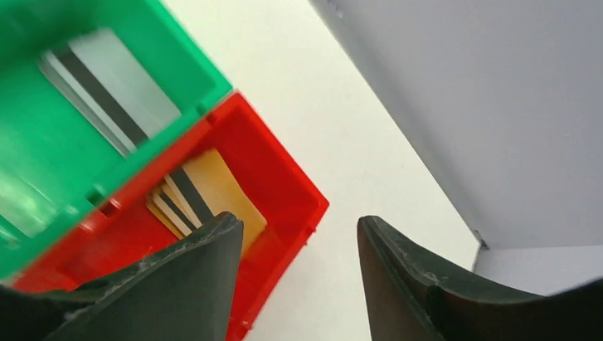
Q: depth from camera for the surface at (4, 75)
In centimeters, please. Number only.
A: 24.1
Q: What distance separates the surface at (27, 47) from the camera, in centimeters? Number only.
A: 23.6
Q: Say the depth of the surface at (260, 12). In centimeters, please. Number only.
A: 40.6
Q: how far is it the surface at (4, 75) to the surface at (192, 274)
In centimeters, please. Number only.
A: 24.7
